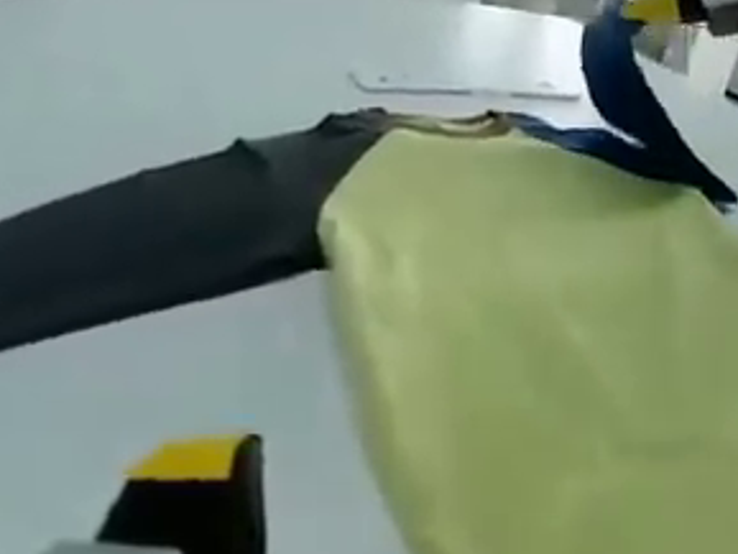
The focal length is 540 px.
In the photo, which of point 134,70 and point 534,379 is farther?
point 134,70

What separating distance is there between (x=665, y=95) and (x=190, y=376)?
2.641ft

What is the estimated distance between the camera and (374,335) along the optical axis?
0.242 metres

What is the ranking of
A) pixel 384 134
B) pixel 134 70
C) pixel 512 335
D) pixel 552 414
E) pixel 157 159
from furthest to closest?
pixel 134 70 → pixel 384 134 → pixel 157 159 → pixel 512 335 → pixel 552 414

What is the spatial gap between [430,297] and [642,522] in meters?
0.147

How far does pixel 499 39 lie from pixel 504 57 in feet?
0.430

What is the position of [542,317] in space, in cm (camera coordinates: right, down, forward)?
(8.9, 2.2, 26.7)

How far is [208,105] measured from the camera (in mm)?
441

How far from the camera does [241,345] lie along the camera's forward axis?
238 millimetres

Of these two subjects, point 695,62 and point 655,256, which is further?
point 695,62

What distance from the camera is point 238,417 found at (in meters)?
0.208

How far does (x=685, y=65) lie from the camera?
130.76 inches

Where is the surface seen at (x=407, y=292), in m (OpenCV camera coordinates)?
(0.019, 0.007, 0.269)

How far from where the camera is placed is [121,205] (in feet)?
1.005

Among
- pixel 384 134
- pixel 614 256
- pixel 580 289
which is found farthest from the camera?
pixel 384 134

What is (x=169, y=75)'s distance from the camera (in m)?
0.493

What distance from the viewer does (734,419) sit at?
0.212m

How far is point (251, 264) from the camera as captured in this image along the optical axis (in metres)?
0.279

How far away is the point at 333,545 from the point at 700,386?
0.194 metres

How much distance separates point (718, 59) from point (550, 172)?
4.576 metres

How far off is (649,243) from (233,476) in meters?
0.331

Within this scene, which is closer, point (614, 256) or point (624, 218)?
point (614, 256)

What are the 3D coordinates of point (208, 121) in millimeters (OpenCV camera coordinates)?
(-138, -120, 417)
